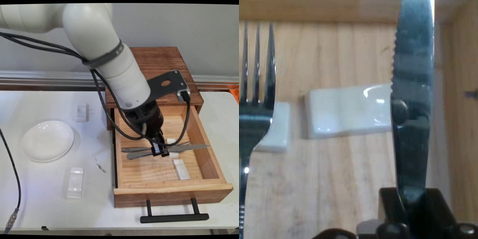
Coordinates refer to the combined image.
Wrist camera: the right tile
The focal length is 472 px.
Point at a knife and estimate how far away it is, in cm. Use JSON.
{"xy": [414, 106], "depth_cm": 17.2}
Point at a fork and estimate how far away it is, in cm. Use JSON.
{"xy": [247, 130], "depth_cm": 30.3}
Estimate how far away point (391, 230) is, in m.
0.139
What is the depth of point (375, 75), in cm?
34.0
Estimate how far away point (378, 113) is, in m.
0.318
